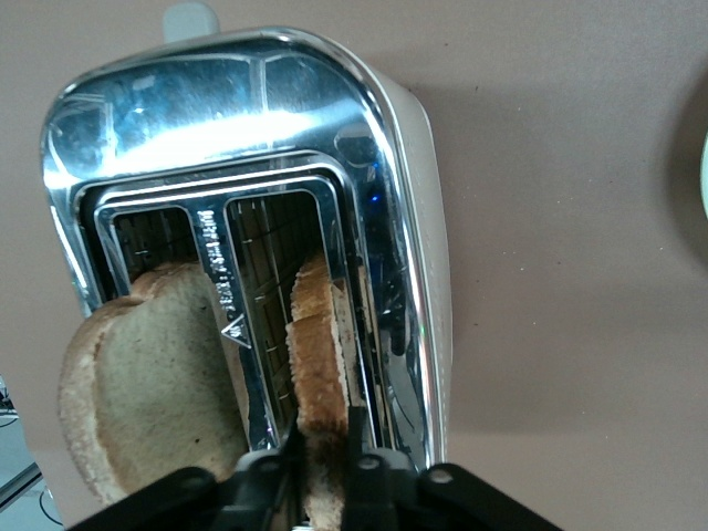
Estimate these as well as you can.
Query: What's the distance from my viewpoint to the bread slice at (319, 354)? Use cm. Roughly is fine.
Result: Approx. 14 cm.
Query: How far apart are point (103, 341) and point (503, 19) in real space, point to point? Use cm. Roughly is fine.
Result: Approx. 29 cm.
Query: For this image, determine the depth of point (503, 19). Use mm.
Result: Approx. 274 mm.
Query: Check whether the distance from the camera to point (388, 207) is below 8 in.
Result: Yes.
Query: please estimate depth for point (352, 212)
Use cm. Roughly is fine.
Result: Approx. 15 cm.
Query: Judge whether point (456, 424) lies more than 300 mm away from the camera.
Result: Yes.
